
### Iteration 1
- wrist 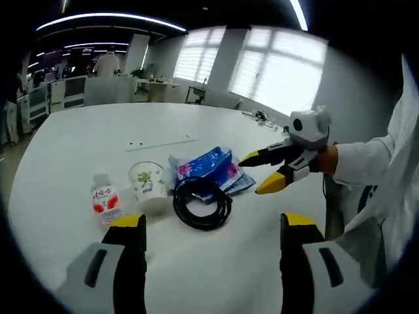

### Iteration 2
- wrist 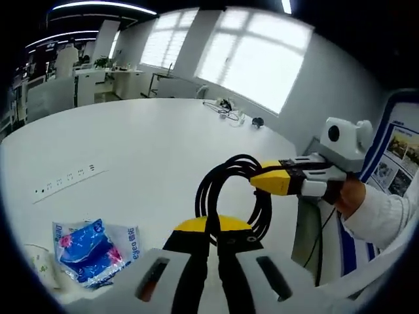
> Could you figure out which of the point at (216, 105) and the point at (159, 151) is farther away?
the point at (216, 105)
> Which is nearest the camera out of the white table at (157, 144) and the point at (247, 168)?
the point at (247, 168)
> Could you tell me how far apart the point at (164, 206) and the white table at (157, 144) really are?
around 0.276 metres
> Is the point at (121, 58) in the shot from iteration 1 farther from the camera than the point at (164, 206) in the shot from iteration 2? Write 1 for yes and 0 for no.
1
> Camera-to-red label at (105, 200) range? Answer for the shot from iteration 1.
around 0.146 metres
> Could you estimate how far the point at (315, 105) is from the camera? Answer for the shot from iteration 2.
around 1.466 metres
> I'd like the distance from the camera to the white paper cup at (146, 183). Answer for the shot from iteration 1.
around 0.207 metres
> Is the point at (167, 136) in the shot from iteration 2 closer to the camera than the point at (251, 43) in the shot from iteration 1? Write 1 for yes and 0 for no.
1
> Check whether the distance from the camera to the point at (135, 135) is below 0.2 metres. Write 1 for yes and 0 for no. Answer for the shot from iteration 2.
0
